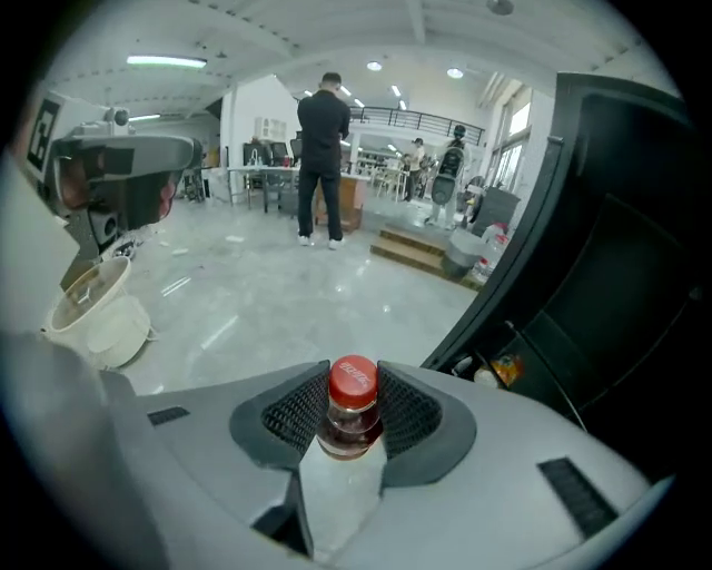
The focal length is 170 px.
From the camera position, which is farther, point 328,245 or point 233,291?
point 328,245

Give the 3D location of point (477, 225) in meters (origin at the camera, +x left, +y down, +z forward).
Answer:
(-1.756, -0.793, 2.026)

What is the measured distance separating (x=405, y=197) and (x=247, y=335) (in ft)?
14.630

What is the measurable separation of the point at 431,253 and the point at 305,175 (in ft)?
5.420

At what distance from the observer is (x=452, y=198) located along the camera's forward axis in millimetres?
2120

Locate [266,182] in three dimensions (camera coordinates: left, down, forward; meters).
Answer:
(1.665, -1.858, 2.675)

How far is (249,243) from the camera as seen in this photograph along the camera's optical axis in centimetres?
171.8

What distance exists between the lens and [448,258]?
1.626 meters

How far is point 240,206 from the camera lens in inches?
118.51

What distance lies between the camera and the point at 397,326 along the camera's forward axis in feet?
3.533

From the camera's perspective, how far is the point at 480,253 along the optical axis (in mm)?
1457

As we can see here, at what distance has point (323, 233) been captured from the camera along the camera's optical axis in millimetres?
2207

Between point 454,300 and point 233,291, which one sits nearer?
point 233,291

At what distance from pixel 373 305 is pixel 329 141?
1448 millimetres

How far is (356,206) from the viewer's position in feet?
7.228

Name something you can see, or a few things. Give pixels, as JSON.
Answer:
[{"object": "cap", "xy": [354, 383]}]

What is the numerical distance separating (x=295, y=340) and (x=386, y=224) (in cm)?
196.1

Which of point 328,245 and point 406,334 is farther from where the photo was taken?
point 328,245
